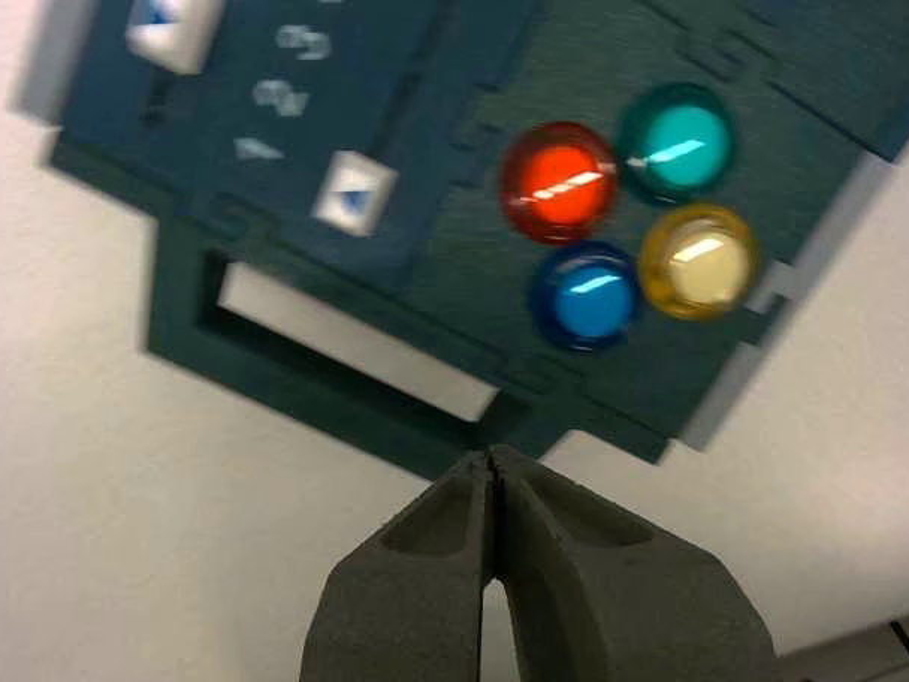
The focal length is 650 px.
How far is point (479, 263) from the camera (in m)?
0.185
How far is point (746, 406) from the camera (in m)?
0.298
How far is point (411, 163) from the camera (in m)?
0.175
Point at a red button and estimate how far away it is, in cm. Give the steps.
Location: (561, 165)
Endpoints: (558, 123), (558, 243)
Size in pixels = 243 − 123 = 120 px
Real size ≈ 3.2 cm
Distance = focal length × real size / size in pixels = 650 × 3.2 / 120 = 17.3 cm
